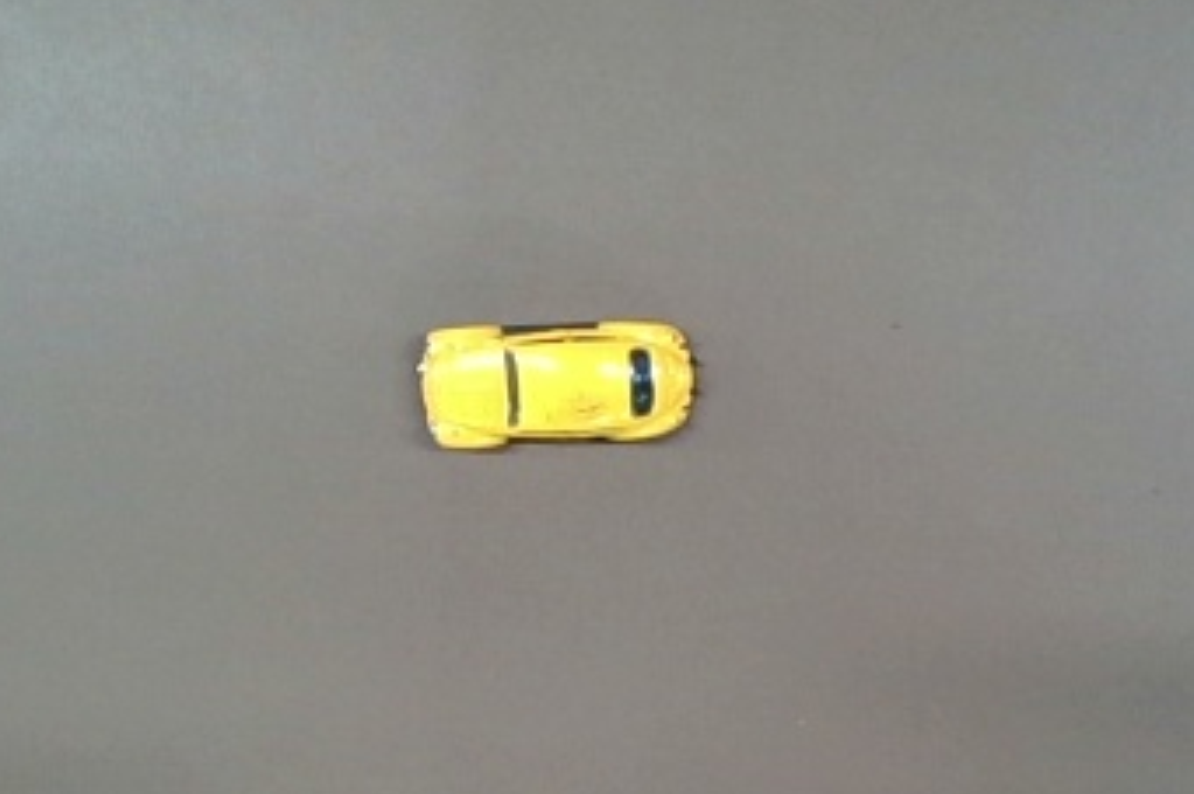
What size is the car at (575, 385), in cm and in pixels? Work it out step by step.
Actual size ≈ 10.7 cm
Edges: (422, 389), (695, 382)
Size in the image = sqrt((695 - 422)^2 + (389 - 382)^2) = 273 px
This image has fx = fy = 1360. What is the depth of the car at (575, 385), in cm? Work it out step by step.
Distance = focal length * actual size / size in the image = 1360 * 10.7 / 273 = 53.3 cm
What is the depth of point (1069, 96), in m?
0.536
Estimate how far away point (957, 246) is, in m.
0.546
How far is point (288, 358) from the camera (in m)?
0.554
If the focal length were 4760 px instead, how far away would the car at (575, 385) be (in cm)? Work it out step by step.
Distance = focal length * actual size / size in the image = 4760 * 10.7 / 273 = 186.6 cm
